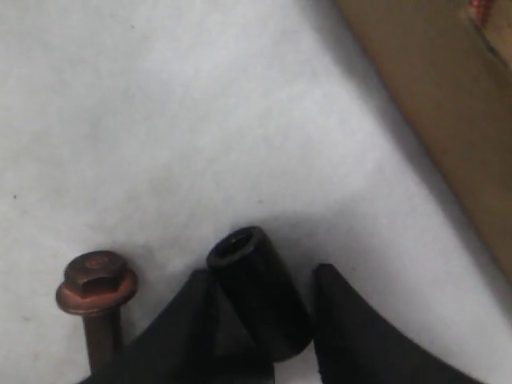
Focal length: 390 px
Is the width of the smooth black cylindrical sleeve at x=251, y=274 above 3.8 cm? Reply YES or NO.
NO.
